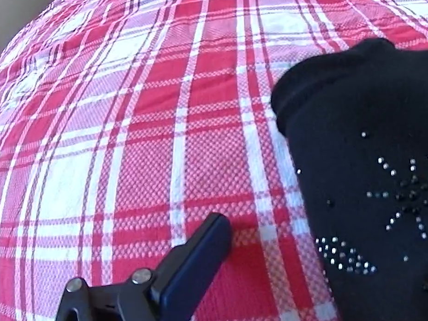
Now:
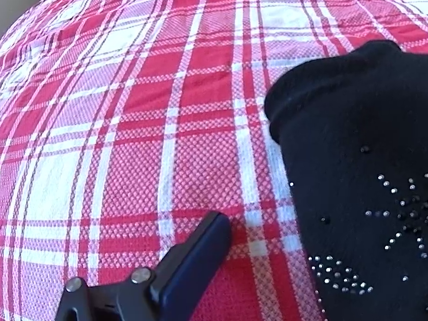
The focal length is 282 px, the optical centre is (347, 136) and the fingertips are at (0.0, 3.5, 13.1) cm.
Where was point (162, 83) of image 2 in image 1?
[170, 86]
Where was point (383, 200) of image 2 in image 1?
[383, 182]
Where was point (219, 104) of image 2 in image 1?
[226, 103]
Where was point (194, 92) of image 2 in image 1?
[202, 93]
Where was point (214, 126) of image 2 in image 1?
[222, 123]
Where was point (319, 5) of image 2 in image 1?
[317, 11]
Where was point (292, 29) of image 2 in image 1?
[291, 34]
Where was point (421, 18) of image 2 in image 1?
[415, 19]
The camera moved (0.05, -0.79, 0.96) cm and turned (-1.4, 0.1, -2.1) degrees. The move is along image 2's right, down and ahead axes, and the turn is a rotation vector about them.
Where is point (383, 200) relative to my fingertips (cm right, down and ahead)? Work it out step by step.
Match in image 1: (383, 182)
Lens distortion: small
With the camera's turn undone = (383, 182) rotated by (1.4, -0.1, 2.1) degrees = (381, 176)
Disparity in y = 176 − 200 = -24 px
Pixels from centre = 176 − 136 = 40 px
Depth = (focal length × move down − pixels from centre × move ahead) ÷ disparity = (282 × (-0.79) − 40 × 0.96) ÷ (-24) = (-222.78 − 38.4) ÷ (-24) = -261.18 ÷ (-24) = 10.9 cm
Right of the camera = (x − centre x) × depth ÷ focal length = (383 − 347) × 10.9 ÷ 282 = 1.4 cm
Down from the camera = (y − centre y) × depth ÷ focal length = (200 − 136) × 10.9 ÷ 282 = 2.5 cm
Offset = (right, down, depth) − fingertips = (1.4, 2.5, 10.9) − (0.0, 3.5, 13.1) = (1.4, -1.0, -2.2) cm
Is that point where the fingertips would close? maybe
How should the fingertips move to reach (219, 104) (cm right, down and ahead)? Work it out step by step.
Match in image 1: (226, 103)
Lens distortion: too large to triangulate
Depth by eye ≈ 15.2 cm
Right of the camera ≈ -7.4 cm
Down from the camera ≈ -1.8 cm
Offset = (right, down, depth) − fingertips = (-7.4, -1.8, 15.2) − (0.0, 3.5, 13.1) = (-7.4, -5.3, 2.1) cm
Is that point where the fingertips would close? no
